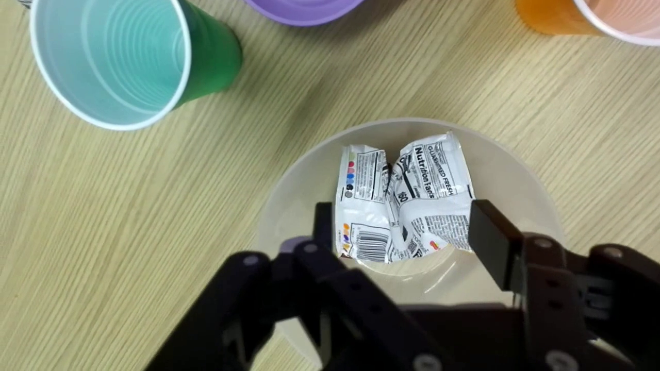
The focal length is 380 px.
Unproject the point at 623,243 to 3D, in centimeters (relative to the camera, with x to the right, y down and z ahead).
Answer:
(24.0, 5.2, 31.2)

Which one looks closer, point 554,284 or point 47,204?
point 554,284

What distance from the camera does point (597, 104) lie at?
0.931 feet

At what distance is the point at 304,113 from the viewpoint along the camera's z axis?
315 millimetres

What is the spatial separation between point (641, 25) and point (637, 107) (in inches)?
4.18

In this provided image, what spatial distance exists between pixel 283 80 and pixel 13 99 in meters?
0.257

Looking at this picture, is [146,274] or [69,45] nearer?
[69,45]

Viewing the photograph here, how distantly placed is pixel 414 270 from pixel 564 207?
0.437 feet

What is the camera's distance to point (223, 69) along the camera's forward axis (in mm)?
272

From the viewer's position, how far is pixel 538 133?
29.5 cm

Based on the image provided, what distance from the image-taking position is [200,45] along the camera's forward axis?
215 mm

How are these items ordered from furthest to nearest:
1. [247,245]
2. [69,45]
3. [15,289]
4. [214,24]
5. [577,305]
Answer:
[15,289] > [247,245] > [214,24] > [69,45] > [577,305]

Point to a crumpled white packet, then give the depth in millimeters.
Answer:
(433, 170), 258 millimeters

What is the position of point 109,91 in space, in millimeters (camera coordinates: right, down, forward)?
(-144, -58, 242)

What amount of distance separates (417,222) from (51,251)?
1.214 ft

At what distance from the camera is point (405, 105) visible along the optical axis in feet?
0.993

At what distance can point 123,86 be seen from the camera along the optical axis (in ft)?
0.825

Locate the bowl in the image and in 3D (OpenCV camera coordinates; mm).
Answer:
[515,180], at (115, -1, 237)

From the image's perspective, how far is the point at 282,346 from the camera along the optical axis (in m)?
0.380
